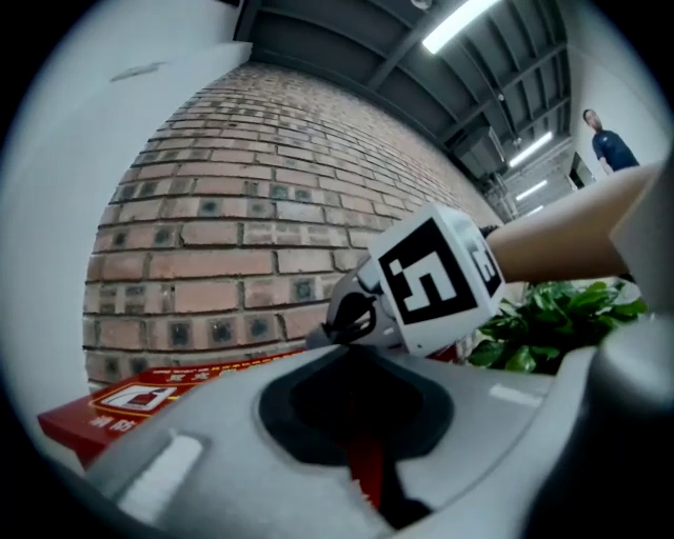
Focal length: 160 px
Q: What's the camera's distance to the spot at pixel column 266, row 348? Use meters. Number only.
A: 0.233
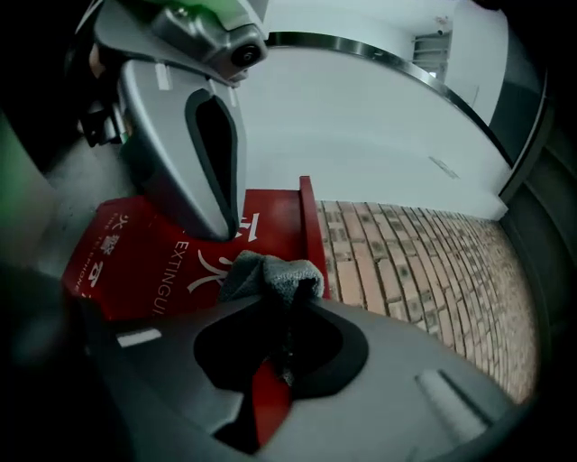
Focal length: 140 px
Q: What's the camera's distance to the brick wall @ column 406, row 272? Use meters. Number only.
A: 0.300
